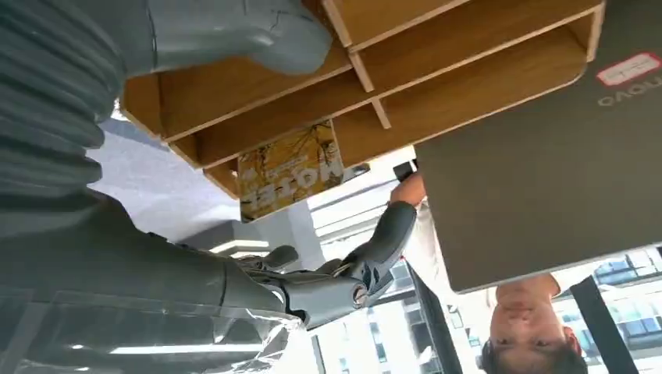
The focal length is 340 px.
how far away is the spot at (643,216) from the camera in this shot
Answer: 20.6 centimeters
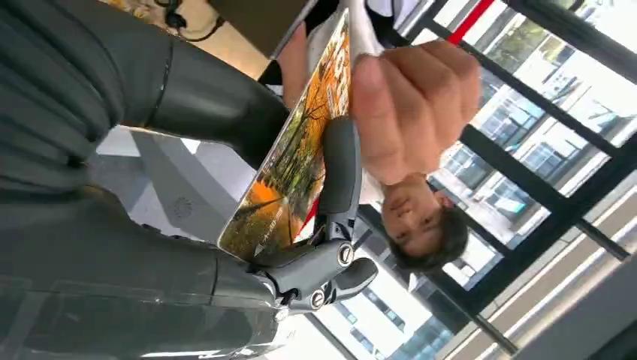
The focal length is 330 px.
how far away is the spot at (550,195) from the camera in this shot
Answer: 281.5 centimeters
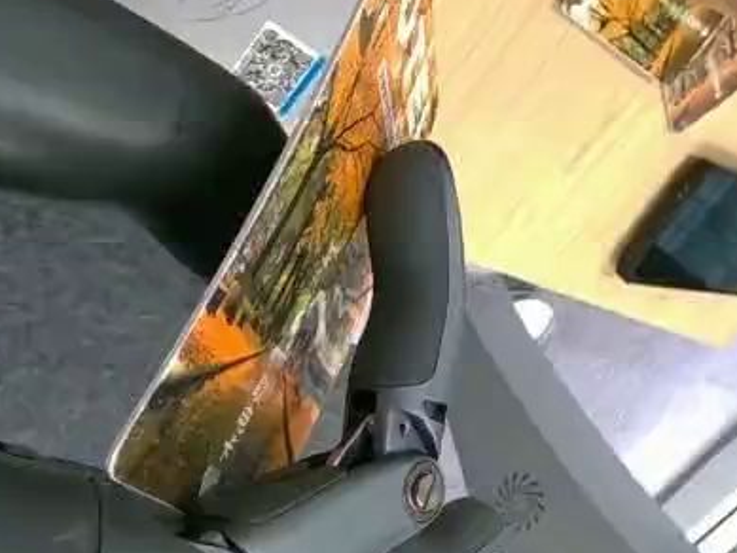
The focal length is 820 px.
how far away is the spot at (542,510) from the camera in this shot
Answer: 122.1 centimeters
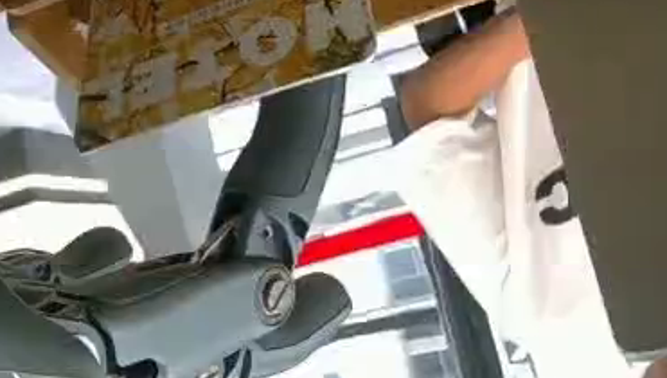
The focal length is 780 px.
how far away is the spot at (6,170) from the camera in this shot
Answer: 293.3 centimeters
